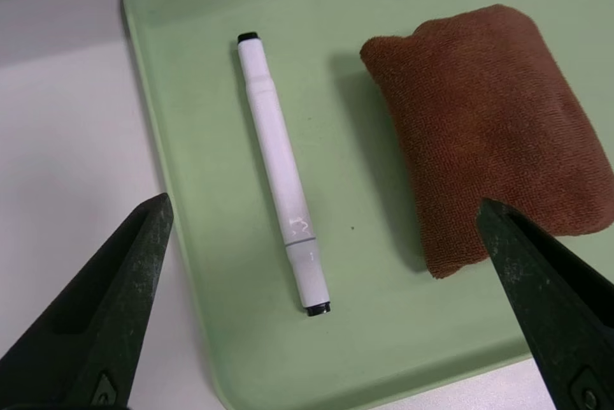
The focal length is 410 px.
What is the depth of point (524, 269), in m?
0.097
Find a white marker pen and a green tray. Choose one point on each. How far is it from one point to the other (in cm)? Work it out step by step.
White marker pen: at (283, 174), depth ≈ 20.6 cm
Green tray: at (190, 199), depth ≈ 21.5 cm
Gap in the image plane ≈ 5.0 cm
Depth gap = 21.5 − 20.6 = 0.9 cm
Straight-line distance = √(gap in the image plane² + depth gap²) = √(5.0² + 0.9²) = 5.1 cm
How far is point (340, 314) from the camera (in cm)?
21.1
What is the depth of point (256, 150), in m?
0.222
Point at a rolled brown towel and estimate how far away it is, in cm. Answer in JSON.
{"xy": [490, 129], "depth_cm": 17.9}
